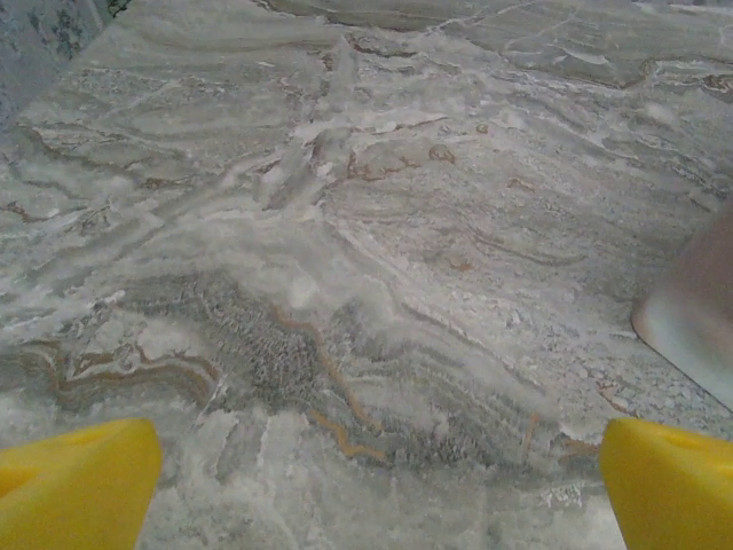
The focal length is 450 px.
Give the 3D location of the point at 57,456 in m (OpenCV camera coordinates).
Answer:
(-0.052, 0.030, 0.073)

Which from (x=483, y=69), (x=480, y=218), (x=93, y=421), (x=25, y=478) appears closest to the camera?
(x=25, y=478)

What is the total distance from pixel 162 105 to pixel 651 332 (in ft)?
0.886

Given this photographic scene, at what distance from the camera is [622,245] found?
19.8cm

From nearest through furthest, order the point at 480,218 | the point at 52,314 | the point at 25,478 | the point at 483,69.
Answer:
the point at 25,478, the point at 52,314, the point at 480,218, the point at 483,69

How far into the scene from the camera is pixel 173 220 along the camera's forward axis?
0.201 metres

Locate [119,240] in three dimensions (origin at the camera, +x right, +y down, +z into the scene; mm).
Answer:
(-109, -15, 193)

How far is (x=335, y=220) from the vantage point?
0.203 metres

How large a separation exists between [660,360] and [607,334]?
0.064 feet

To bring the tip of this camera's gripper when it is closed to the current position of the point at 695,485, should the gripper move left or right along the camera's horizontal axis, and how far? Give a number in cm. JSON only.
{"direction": "right", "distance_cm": 4.7}

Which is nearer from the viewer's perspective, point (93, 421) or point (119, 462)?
point (119, 462)

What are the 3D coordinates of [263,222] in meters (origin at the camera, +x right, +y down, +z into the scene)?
(-0.048, -0.024, 0.201)

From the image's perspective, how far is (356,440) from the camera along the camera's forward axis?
0.143 m

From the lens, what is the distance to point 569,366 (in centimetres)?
16.1

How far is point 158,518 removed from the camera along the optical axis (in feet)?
0.421

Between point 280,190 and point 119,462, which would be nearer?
point 119,462

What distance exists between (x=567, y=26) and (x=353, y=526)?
363 mm

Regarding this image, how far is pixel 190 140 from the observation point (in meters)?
0.238

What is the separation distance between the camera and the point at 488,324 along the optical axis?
6.73 inches

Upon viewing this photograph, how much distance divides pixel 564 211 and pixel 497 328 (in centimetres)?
7.7

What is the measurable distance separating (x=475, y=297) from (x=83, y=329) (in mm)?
150

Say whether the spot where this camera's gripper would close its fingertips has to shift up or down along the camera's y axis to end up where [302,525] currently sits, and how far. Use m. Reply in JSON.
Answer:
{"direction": "down", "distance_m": 0.037}

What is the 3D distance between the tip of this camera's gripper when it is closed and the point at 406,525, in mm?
52

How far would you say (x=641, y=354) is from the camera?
6.47 inches

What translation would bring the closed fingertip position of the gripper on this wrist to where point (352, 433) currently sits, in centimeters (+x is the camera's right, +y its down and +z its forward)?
(-0.8, 1.6, 5.2)

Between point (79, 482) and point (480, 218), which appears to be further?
point (480, 218)

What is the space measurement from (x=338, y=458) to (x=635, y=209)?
0.177 m
